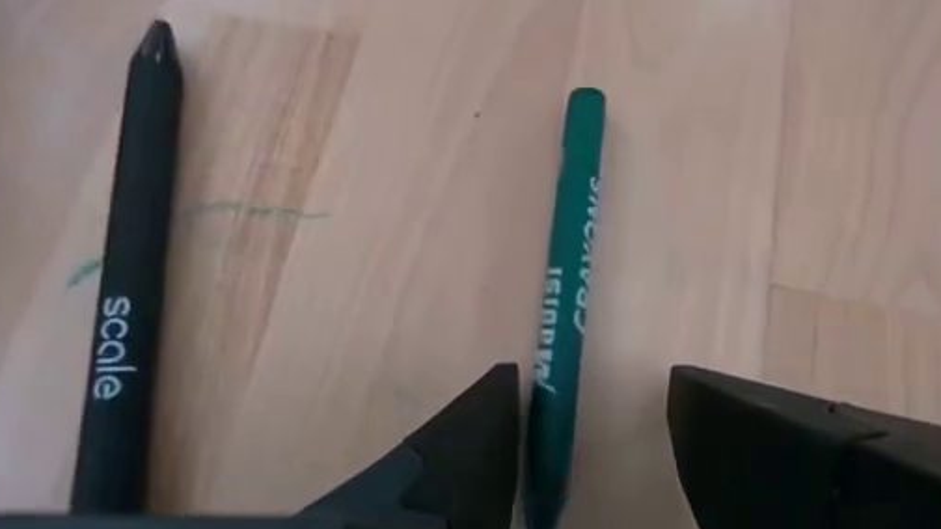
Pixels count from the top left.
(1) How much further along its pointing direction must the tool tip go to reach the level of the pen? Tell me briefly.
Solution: 0.5 inches.
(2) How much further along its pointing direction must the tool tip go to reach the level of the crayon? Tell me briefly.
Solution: 0.4 inches.
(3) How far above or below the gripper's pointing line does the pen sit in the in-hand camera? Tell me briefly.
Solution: Estimate: 0.9 inches up.
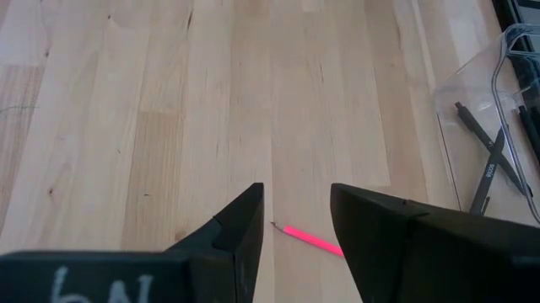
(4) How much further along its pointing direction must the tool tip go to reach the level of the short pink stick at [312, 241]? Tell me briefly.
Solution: 5.4 inches.
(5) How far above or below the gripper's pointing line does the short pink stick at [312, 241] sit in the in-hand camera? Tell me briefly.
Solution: Estimate: 5.1 inches down.
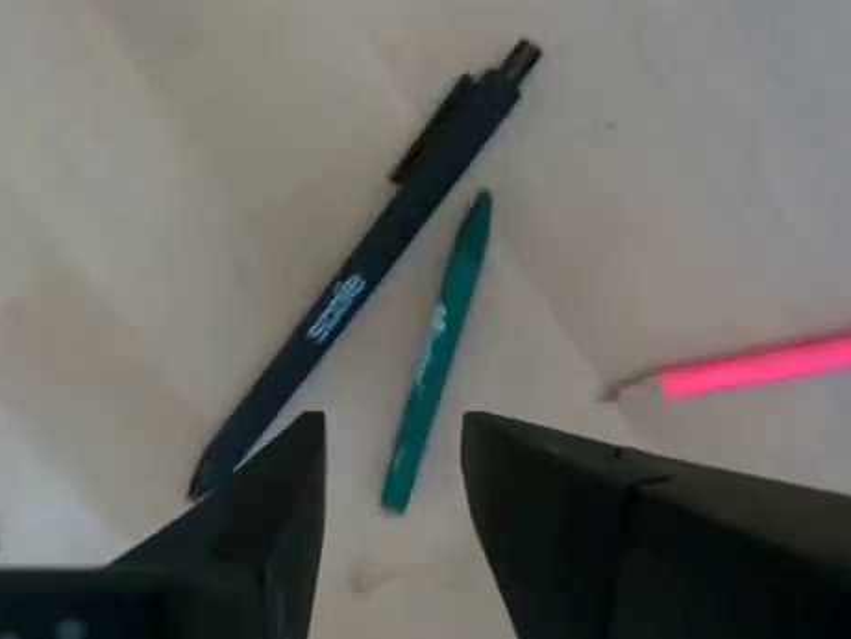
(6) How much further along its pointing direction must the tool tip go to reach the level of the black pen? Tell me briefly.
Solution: 2.1 inches.
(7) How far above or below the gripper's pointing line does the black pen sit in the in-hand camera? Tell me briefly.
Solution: Estimate: 0.4 inches up.
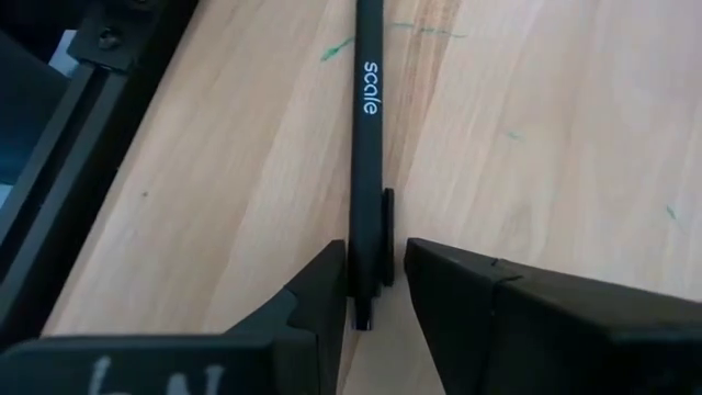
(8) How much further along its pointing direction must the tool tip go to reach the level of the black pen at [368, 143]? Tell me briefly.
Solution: 0.5 inches.
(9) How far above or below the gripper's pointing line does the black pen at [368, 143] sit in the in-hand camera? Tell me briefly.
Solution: Estimate: 1.3 inches up.
